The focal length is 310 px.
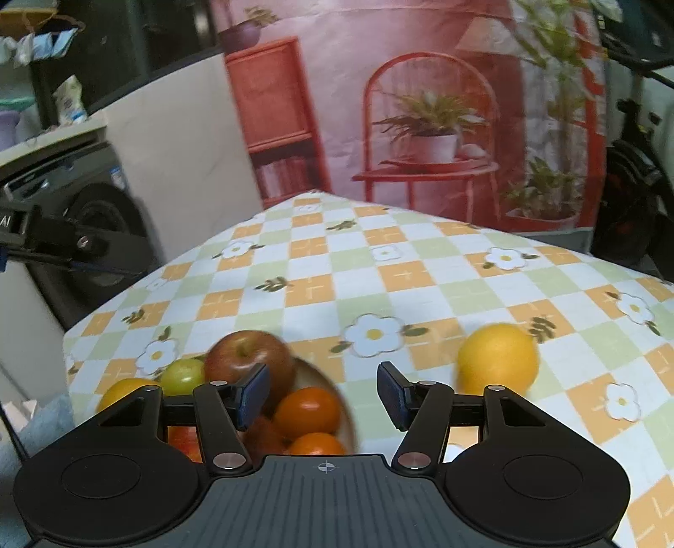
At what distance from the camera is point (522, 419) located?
0.229ft

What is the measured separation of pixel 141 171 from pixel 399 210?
1.127 m

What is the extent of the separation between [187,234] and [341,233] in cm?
101.8

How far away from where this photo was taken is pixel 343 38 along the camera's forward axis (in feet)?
2.010

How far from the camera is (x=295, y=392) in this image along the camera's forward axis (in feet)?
0.649

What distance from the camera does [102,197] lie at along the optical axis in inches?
36.06

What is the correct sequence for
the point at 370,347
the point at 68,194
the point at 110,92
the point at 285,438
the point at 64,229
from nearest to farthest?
the point at 64,229
the point at 285,438
the point at 370,347
the point at 68,194
the point at 110,92

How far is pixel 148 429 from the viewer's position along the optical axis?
0.203 feet

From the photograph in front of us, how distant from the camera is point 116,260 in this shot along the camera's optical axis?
5.12 inches

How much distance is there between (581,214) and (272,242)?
1.129 meters

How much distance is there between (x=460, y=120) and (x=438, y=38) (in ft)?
0.829

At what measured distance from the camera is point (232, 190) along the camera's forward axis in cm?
115.1

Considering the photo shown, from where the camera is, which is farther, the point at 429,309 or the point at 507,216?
the point at 507,216

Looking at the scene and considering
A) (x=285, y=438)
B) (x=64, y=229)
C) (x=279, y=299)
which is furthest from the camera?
(x=279, y=299)

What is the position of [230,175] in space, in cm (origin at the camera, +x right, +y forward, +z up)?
(-35.5, 111.8, 46.0)

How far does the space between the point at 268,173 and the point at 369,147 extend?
291 mm

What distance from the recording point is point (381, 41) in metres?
0.613

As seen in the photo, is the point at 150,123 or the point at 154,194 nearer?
the point at 150,123

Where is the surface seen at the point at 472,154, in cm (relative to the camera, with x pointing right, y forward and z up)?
(44.1, 78.5, 41.3)

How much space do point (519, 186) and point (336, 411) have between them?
988mm

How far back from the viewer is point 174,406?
8.3cm

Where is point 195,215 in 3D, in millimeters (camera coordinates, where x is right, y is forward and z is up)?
(-531, 1212, 331)

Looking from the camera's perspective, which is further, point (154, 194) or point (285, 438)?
point (154, 194)
